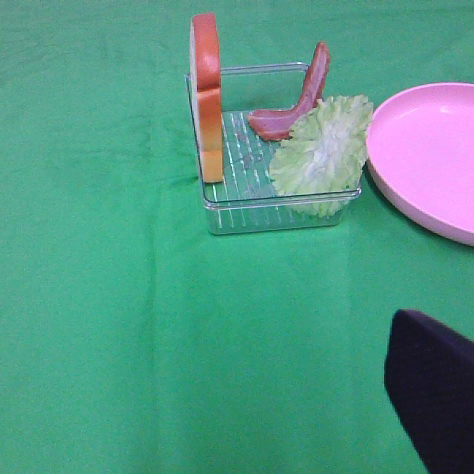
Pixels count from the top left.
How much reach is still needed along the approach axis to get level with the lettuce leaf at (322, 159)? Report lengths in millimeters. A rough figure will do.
349 mm

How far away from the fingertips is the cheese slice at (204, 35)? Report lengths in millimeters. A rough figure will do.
327 mm

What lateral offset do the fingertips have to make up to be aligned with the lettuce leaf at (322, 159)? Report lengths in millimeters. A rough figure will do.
129 mm to the right

